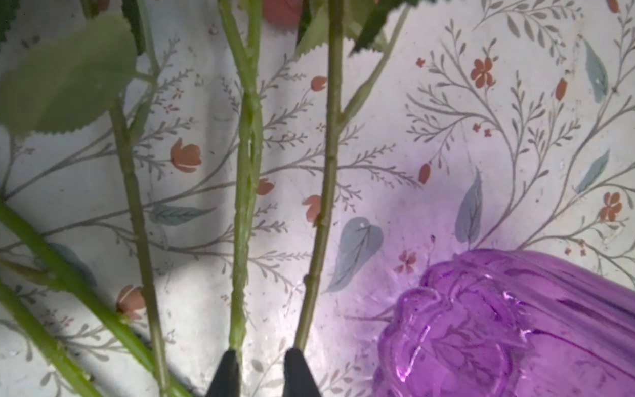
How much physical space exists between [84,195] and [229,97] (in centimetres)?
6.1

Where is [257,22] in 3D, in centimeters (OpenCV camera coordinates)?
(-2.0, -5.4, 10.6)

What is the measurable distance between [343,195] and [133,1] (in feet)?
0.337

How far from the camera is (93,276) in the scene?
0.110 meters

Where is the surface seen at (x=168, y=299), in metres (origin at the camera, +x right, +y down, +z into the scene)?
(-0.056, 0.035, 0.122)

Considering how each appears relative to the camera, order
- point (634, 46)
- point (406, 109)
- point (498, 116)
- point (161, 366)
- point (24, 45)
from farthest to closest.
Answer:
point (634, 46) → point (498, 116) → point (406, 109) → point (161, 366) → point (24, 45)

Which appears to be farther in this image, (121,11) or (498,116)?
(498,116)

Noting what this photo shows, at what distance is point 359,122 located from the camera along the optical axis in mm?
145

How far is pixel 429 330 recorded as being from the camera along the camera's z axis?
0.161 meters

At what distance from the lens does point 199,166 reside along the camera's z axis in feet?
0.395

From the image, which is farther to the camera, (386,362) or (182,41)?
(386,362)

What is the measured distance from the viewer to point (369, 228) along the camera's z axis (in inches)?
6.02

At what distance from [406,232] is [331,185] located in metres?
0.044

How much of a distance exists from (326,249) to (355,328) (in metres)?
0.039

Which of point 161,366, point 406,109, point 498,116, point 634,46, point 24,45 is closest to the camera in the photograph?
point 24,45

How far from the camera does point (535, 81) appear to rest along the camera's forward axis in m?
0.178

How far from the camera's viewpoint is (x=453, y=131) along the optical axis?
16.4cm

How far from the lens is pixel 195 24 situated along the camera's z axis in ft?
0.370

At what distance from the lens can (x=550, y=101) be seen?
18.4 cm

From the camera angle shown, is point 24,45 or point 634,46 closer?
point 24,45

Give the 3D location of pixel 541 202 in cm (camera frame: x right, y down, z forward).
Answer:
(10.8, 0.1, 19.0)

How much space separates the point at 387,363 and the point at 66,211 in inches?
5.53

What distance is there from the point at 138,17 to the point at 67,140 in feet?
0.150
